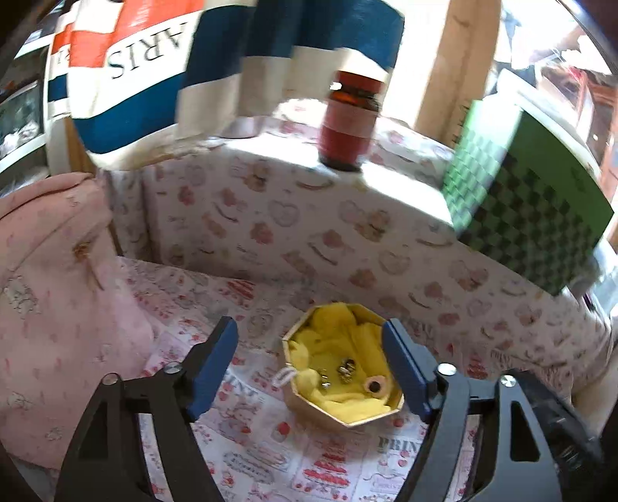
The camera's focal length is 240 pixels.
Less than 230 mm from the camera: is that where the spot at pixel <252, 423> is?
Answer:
Yes.
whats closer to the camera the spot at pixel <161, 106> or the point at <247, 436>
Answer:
The point at <247, 436>.
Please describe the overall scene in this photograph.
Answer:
A two-fingered gripper reaches toward a cloth-covered surface decorated with small pink and red designs. An open container lined with yellow material and holding a few small items sits between the fingers. Around it are a pink fabric item, a striped cloth with lettering, a bottle and a green checkered object.
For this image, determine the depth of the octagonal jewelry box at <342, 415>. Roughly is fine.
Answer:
161 mm.
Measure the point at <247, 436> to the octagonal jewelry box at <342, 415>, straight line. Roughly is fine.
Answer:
81 mm.
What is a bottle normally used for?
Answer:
Storing liquids, pills or similar contents.
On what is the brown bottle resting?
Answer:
The brown bottle is resting on a raised ledge covered with patterned fabric.
